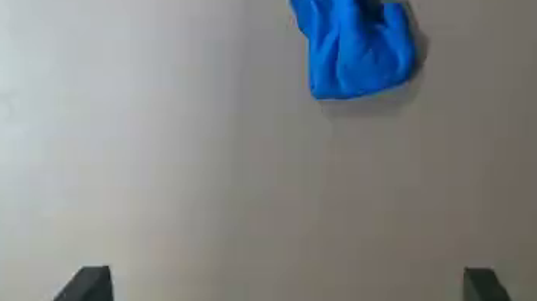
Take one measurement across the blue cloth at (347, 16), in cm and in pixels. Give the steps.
Physical size: about 10.2 cm
Edges: (300, 28), (399, 4)
Size in pixels = sqrt((399 - 300)^2 + (28 - 4)^2) = 102 px
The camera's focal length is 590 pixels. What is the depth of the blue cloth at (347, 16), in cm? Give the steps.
Depth = focal length * physical size / size in pixels = 590 * 10.2 / 102 = 59.0 cm
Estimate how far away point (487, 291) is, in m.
0.123
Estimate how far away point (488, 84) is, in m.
0.614
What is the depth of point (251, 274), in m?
0.645
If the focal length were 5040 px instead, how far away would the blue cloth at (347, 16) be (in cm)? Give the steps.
Depth = focal length * physical size / size in pixels = 5040 * 10.2 / 102 = 504.0 cm
